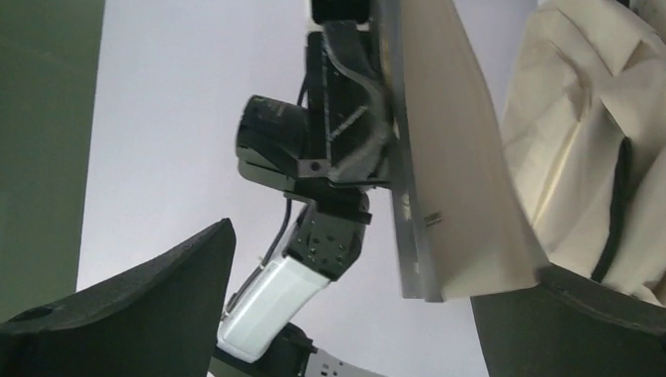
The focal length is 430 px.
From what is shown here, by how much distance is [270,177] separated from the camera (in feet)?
1.155

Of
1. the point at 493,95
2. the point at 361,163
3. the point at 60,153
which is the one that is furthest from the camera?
the point at 60,153

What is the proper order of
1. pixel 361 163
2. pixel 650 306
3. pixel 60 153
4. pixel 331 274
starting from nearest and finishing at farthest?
pixel 650 306 < pixel 361 163 < pixel 331 274 < pixel 60 153

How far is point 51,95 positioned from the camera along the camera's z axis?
4.024 ft

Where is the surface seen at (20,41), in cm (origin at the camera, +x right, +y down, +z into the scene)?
(-88.6, -41.9, 123.3)

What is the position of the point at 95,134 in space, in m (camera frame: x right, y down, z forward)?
(-0.538, -0.124, 0.986)

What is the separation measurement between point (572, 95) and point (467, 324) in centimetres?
58.3

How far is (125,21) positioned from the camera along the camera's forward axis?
98.7 cm

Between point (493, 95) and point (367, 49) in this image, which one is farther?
point (493, 95)

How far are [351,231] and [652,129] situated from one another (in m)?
0.249

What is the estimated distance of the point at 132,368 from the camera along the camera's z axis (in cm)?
8.3

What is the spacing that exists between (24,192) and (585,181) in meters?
1.435

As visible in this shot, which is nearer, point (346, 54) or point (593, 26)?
point (346, 54)

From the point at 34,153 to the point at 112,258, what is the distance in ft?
1.719

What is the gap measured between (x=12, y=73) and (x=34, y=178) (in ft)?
0.999

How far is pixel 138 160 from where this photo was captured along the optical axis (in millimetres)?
967

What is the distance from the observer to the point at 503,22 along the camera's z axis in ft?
2.766

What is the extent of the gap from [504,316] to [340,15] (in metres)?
0.234

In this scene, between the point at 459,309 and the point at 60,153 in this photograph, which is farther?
the point at 60,153

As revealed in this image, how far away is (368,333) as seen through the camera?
88.7 centimetres

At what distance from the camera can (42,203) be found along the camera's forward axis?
1.259m

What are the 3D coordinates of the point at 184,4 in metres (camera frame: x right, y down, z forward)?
(-0.332, -0.414, 0.962)

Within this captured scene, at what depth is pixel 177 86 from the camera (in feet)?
3.136
